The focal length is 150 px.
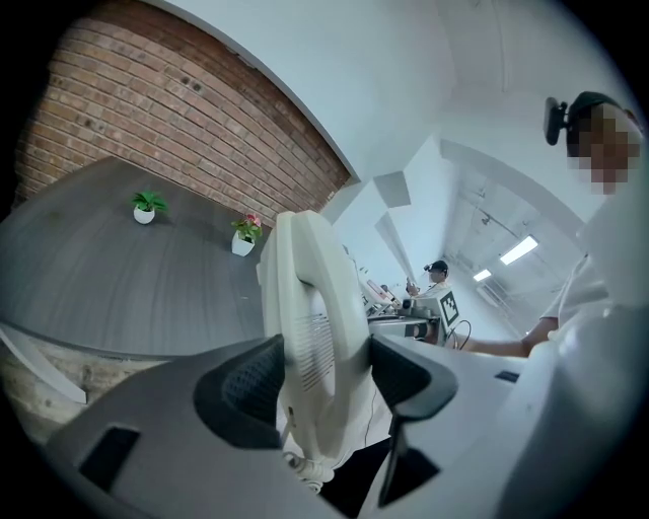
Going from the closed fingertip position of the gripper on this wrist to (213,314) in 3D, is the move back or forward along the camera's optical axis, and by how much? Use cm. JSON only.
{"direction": "forward", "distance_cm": 17.6}

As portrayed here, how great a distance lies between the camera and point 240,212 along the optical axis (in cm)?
83.9

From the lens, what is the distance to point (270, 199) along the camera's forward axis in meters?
0.897

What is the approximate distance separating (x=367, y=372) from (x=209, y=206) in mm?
877

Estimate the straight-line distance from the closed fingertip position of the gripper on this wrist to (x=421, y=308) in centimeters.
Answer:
21.0

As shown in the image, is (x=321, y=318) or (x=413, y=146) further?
(x=413, y=146)

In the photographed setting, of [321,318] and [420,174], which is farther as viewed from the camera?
[420,174]

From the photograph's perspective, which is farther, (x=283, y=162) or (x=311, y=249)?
(x=283, y=162)

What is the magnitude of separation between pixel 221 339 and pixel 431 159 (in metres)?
1.548

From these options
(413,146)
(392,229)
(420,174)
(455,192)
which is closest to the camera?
(413,146)

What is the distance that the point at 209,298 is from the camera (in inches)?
12.17

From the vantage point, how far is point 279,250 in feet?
0.322

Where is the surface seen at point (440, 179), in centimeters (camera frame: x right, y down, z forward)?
(150.4, -104.2, 158.8)

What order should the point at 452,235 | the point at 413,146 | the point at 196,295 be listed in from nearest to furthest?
1. the point at 196,295
2. the point at 413,146
3. the point at 452,235

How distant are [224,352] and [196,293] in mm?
349

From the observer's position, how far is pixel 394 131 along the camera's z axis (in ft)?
2.774

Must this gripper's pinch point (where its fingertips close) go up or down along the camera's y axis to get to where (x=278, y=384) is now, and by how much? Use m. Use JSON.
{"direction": "down", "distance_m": 0.023}

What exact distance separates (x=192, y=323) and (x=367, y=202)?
46.85 inches

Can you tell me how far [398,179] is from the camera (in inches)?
36.63

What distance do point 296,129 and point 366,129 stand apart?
0.425 m

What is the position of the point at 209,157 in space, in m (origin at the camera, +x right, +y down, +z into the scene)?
(-0.576, -0.505, 0.564)

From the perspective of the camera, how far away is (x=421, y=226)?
81.13 inches

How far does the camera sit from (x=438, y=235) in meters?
2.936

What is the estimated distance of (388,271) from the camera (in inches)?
115.59

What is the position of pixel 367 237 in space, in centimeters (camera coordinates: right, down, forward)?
(49.5, -25.5, 175.5)

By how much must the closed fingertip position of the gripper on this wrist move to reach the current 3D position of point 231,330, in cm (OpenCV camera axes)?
(-21.7, 10.7, 18.1)

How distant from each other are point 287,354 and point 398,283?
438.2 cm
